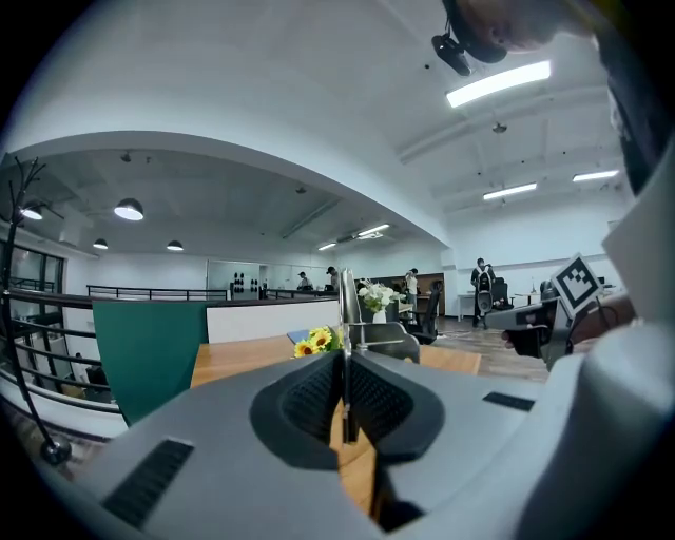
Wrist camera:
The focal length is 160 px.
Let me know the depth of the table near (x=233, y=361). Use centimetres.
55.7 cm.
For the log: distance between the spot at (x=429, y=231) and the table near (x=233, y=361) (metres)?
3.611 m.
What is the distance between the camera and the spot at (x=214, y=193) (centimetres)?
317.8 cm.
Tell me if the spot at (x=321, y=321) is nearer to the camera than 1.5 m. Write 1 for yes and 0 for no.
1
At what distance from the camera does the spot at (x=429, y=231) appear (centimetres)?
300.8 cm.
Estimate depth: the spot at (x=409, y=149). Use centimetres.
230.7 cm.
